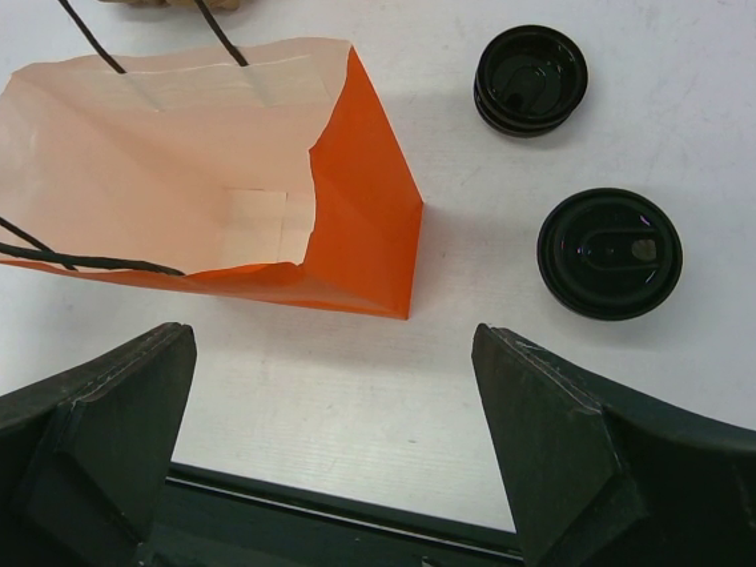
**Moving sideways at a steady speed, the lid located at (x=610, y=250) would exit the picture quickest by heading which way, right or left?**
Right.

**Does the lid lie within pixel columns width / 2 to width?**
Yes.

